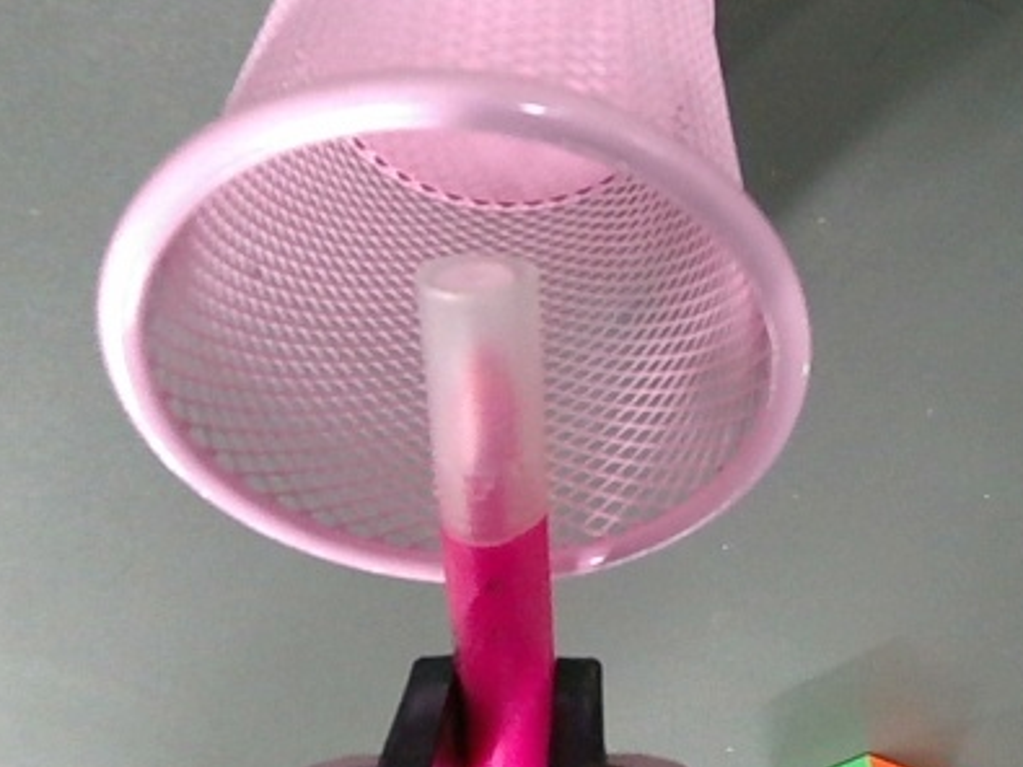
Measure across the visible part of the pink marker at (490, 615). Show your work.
True size ≈ 1.4 cm
Endpoints: (452, 618), (553, 611)
Size in the image = √((553 − 452)² + (618 − 611)²) = 101 px
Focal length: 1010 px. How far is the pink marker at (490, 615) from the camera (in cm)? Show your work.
Depth = focal length × true size ÷ size in the image = 1010 × 1.4 ÷ 101 = 14.0 cm
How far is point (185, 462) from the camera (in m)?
0.140
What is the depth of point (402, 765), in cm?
12.8
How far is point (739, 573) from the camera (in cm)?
33.2
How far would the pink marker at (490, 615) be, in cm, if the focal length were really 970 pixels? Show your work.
Depth = focal length × true size ÷ size in the image = 970 × 1.4 ÷ 101 = 13.4 cm
